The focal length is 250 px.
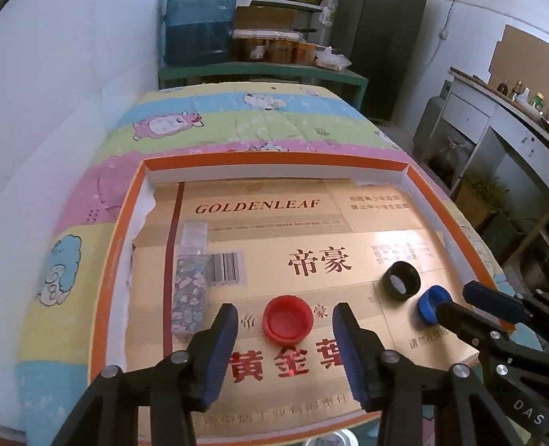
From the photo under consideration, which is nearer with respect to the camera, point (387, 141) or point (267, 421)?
point (267, 421)

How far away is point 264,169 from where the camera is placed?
0.811 ft

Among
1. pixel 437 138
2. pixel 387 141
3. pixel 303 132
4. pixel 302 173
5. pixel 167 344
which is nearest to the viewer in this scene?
pixel 167 344

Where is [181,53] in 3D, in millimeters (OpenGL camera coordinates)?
(-337, 618, -695)

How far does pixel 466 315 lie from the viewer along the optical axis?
0.360 ft

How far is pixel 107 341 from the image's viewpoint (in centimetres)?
10.8

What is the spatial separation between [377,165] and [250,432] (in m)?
0.279

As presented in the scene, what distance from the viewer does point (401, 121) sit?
198.6 cm

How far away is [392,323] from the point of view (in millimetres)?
153

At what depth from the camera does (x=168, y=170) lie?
0.226m

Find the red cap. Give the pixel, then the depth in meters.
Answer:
[288, 319], 0.142 meters

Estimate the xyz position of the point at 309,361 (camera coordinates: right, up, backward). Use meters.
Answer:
(0.021, -0.084, -0.132)

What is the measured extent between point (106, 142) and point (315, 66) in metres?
0.870

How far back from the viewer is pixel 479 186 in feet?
3.163

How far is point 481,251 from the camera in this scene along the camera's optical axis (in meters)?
0.222

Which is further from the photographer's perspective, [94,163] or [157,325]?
[94,163]

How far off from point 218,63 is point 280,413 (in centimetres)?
96.5

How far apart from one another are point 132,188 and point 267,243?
12.3 cm

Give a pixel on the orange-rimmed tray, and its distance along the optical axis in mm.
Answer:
[113, 245], 142 mm
